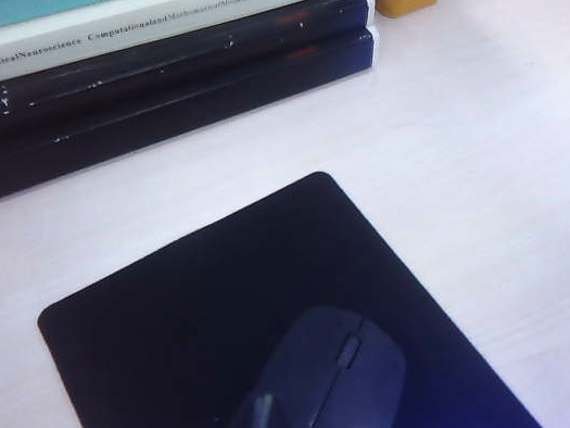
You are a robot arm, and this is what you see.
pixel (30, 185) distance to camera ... 292 millimeters
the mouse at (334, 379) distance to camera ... 215 millimeters
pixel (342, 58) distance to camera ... 343 millimeters
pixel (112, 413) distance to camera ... 233 millimeters
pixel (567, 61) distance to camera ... 382 millimeters
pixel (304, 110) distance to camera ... 339 millimeters
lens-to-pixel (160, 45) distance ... 294 millimeters
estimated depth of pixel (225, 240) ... 281 millimeters
